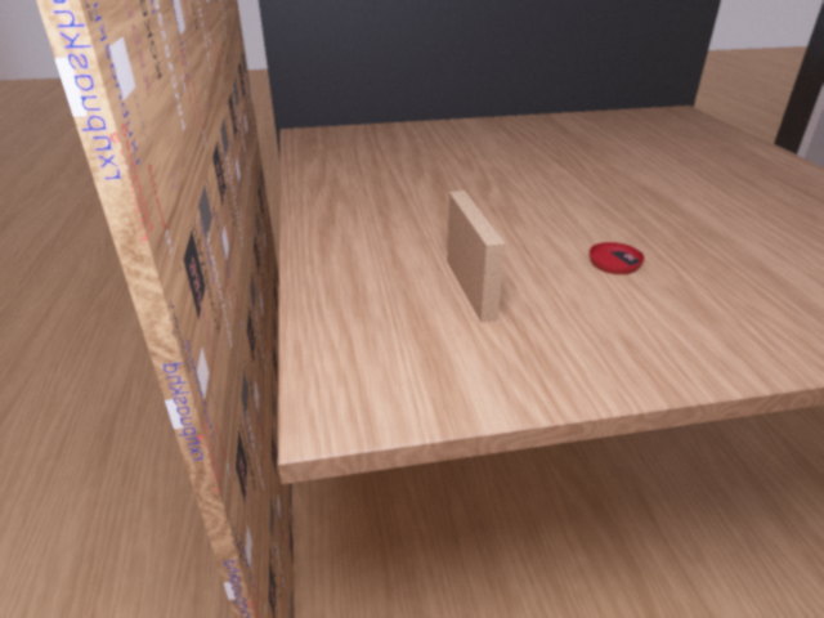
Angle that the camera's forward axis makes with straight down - 56°
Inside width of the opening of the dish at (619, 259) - 71 mm
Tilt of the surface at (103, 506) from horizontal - 0°
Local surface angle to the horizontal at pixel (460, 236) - 90°
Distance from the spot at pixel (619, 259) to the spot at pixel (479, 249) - 261 mm
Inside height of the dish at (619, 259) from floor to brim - 11 mm
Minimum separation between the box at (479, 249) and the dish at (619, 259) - 168 mm
